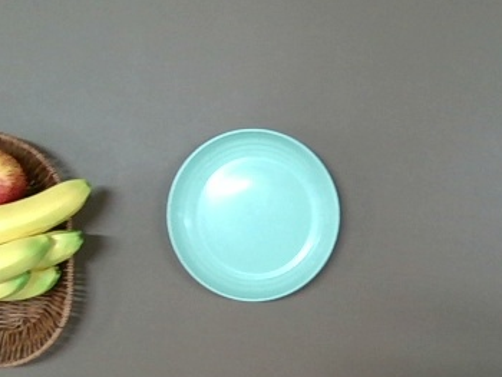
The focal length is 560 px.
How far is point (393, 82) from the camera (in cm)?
64.6
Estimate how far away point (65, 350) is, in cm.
69.9
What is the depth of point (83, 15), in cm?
65.3
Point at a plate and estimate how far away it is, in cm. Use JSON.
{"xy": [251, 201], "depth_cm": 66.3}
